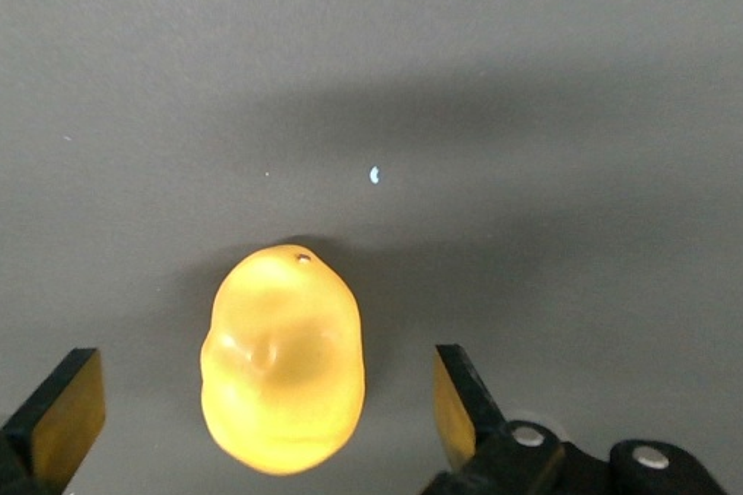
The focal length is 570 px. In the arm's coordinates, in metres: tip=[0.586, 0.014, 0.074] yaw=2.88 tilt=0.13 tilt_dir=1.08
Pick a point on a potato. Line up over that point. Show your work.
Potato: pixel (282, 361)
Where the gripper would land: (277, 333)
Gap right in the picture ≈ 0.001 m
Gap up in the picture ≈ -0.009 m
Picture right, in the arm's axes = (cos(yaw), sin(yaw)) = (cos(2.88), sin(2.88)) = (-0.966, 0.259)
Picture up, in the arm's axes = (-sin(yaw), cos(yaw)) = (-0.259, -0.966)
Move = gap right × picture right + gap up × picture up = 0.001 × (-0.966, 0.259) + (-0.009) × (-0.259, -0.966) = (0.001, 0.009) m
New position = tip + move = (0.586, 0.014) + (0.001, 0.009) = (0.587, 0.023) m
Distance to move = √(0.001² + 0.009²) = 0.009 m
Lined up to begin with (within 0.02 m)? 0.009 < 0.02, so yes
